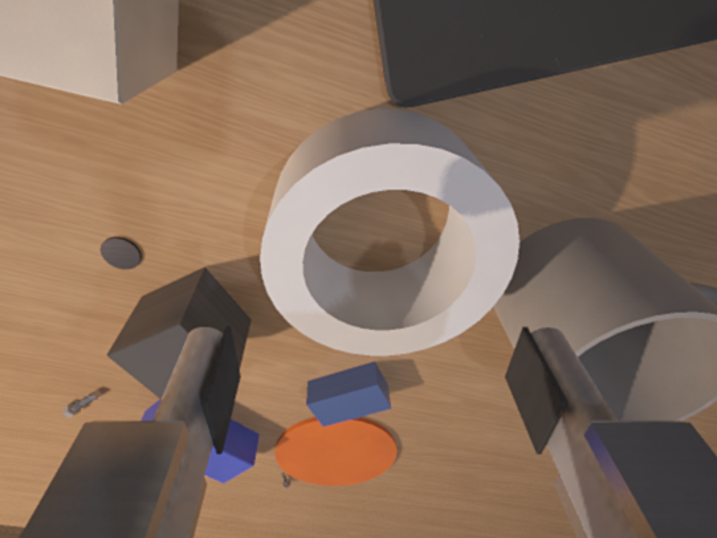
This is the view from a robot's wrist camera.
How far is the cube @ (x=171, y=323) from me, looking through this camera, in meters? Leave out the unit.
0.195
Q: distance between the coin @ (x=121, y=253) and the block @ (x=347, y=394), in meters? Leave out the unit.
0.165
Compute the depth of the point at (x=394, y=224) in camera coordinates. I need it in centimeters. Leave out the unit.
22.1
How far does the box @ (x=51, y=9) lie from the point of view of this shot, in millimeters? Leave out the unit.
106
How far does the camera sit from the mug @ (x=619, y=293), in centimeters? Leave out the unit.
17.8
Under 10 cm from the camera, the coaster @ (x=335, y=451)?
no
